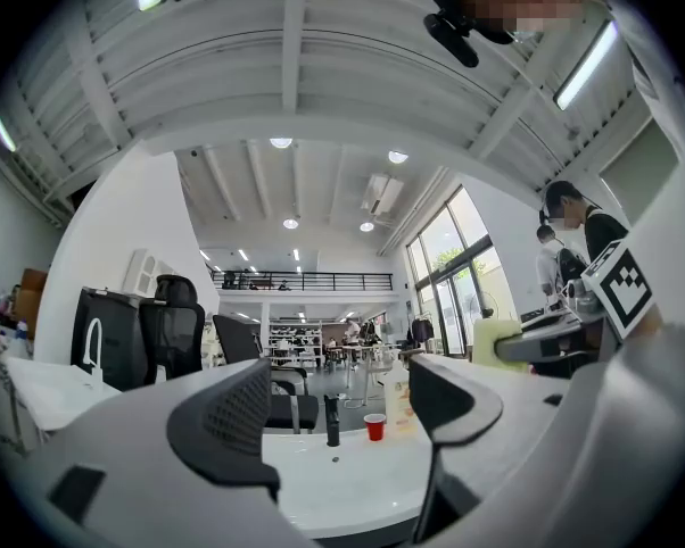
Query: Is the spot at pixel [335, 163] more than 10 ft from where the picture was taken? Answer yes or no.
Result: Yes.
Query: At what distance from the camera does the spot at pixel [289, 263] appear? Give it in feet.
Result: 21.6 ft.
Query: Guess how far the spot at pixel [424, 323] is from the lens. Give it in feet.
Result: 15.7 ft.
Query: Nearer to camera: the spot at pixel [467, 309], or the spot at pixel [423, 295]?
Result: The spot at pixel [467, 309].
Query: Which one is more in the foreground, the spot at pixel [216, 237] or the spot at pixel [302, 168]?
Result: The spot at pixel [302, 168].
